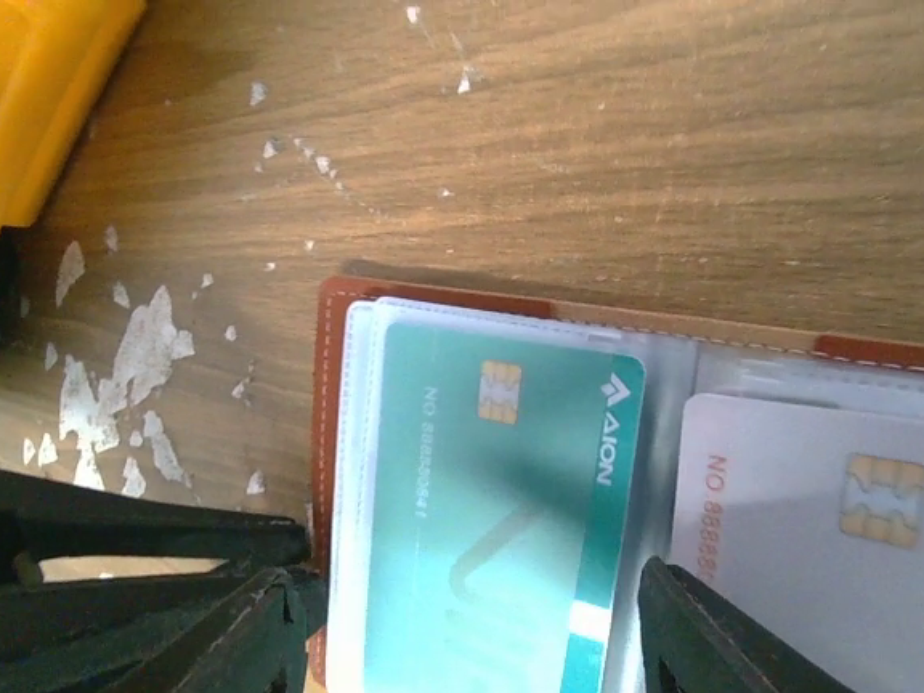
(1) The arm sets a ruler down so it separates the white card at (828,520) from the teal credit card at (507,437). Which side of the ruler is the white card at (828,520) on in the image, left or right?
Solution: Right.
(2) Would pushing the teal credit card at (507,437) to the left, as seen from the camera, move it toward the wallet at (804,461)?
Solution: No.
